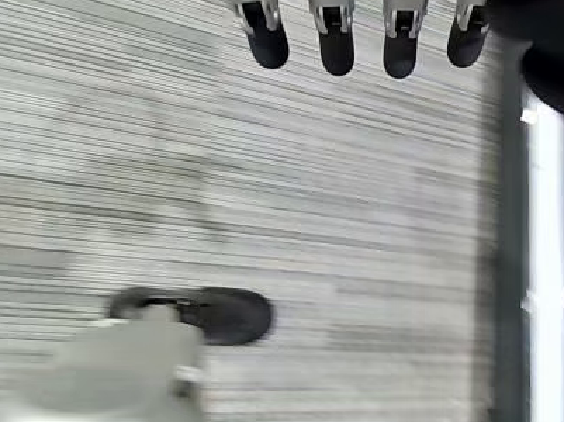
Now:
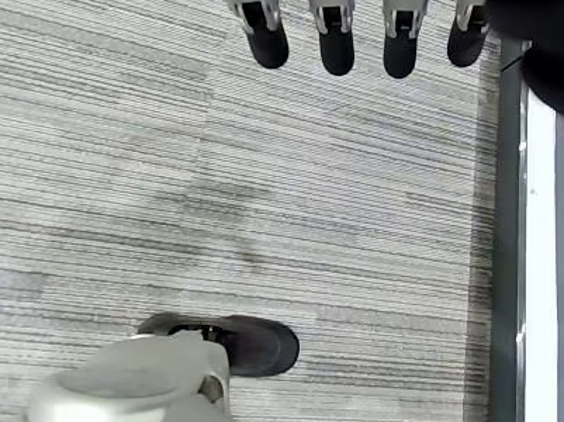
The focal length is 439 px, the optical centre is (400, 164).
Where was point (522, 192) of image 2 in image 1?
[527, 165]
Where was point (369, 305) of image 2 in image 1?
[382, 277]
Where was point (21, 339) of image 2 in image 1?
[43, 318]
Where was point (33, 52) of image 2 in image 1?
[34, 22]
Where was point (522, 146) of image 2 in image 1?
[532, 123]
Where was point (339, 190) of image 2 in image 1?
[351, 166]
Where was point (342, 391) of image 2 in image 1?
[358, 357]
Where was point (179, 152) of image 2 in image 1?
[191, 128]
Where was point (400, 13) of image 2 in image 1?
on the gripper
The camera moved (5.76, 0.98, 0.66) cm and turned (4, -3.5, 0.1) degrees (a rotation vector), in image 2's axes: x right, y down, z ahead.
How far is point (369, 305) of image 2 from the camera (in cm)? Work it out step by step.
In image 1: (382, 277)
Lens distortion: small
Corrected for the turn = (382, 277) rotated by (-4, 3.5, -0.1) degrees = (409, 310)
Shift in x = 409 − 369 = 40 px
Pixels from centre = 409 − 400 = 9 px
Depth = (focal length × move right − pixels from centre × move ahead) ÷ shift = (439 × 5.76 − 9 × 0.66) ÷ 40 = (2528.64 − 5.94) ÷ 40 = 2522.7 ÷ 40 = 63.1 cm
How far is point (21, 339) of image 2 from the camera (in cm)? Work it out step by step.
In image 1: (43, 318)
Lens distortion: small
Corrected for the turn = (43, 318) rotated by (-4, 3.5, -0.1) degrees = (77, 346)
Shift in x = 77 − 21 = 56 px
Pixels from centre = 77 − 400 = -323 px
Depth = (focal length × move right − pixels from centre × move ahead) ÷ shift = (439 × 5.76 − (-323) × 0.66) ÷ 56 = (2528.64 − (-213.18)) ÷ 56 = 2741.82 ÷ 56 = 49.0 cm
